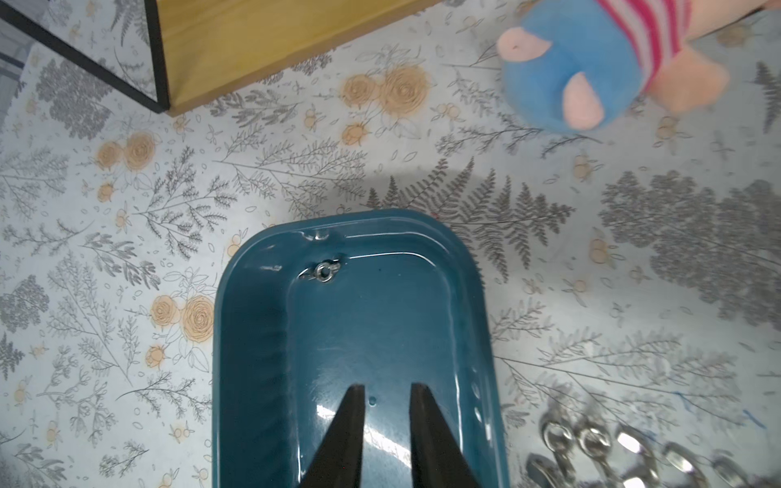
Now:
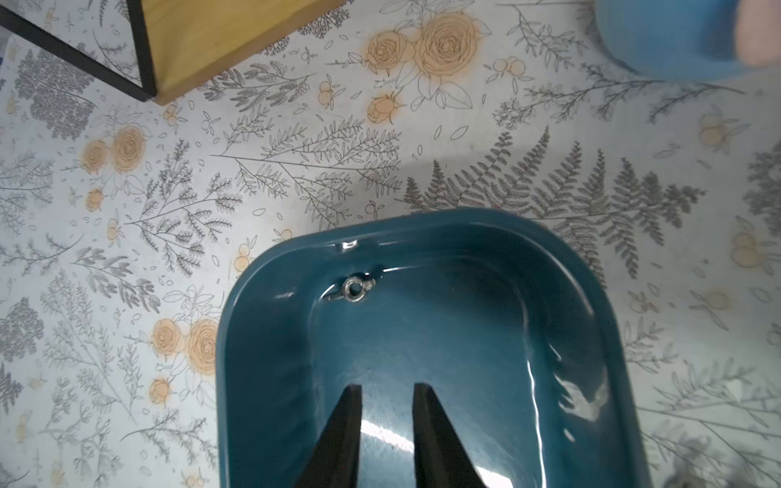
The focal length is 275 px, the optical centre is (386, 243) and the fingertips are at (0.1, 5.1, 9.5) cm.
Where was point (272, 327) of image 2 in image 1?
[257, 298]
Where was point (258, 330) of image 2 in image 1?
[246, 300]
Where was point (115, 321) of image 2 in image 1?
[118, 297]
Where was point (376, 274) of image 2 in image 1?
[342, 260]
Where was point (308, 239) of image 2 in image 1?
[289, 226]
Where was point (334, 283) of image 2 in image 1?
[309, 267]
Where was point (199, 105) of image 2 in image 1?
[205, 119]
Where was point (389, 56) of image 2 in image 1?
[360, 94]
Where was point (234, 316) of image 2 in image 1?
[228, 287]
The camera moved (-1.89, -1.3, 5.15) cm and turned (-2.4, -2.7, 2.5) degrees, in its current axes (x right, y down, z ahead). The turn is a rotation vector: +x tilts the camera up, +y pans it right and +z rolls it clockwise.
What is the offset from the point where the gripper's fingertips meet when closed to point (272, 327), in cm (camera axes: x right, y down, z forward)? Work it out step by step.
Same point in image 1: (257, 298)
Lens distortion: small
Corrected for the turn = (257, 298) rotated by (2.4, 2.7, -2.5) degrees = (276, 290)
Parallax in y = 290 - 327 = -37 px
Pixels from centre = 290 - 243 = 47 px
Depth = (focal length · move down - pixels from centre · move ahead) / parallax = (275 · (-1.3) - 47 · 5.15) / (-37) = (-357.5 - 242.05) / (-37) = -599.55 / (-37) = 16.2 cm
Right of the camera ≈ -6.7 cm
Down from the camera ≈ 4.6 cm
Offset = (right, down, depth) - fingertips = (-6.7, 4.6, 16.2) - (0.1, 5.1, 9.5) = (-6.8, -0.5, 6.7) cm
Between the fingers? no
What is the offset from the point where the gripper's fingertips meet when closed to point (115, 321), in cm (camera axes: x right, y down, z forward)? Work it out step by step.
Same point in image 1: (118, 297)
Lens distortion: small
Corrected for the turn = (118, 297) rotated by (2.4, 2.7, -2.5) degrees = (146, 294)
Parallax in x = 146 - 115 = 31 px
Pixels from centre = 146 - 386 = -240 px
Depth = (focal length · move right - pixels from centre · move ahead) / parallax = (275 · (-1.89) - (-240) · 5.15) / 31 = (-519.75 - (-1236)) / 31 = 716.25 / 31 = 23.1 cm
Right of the camera ≈ -22.9 cm
Down from the camera ≈ 6.2 cm
Offset = (right, down, depth) - fingertips = (-22.9, 6.2, 23.1) - (0.1, 5.1, 9.5) = (-23.0, 1.1, 13.6) cm
Between the fingers? no
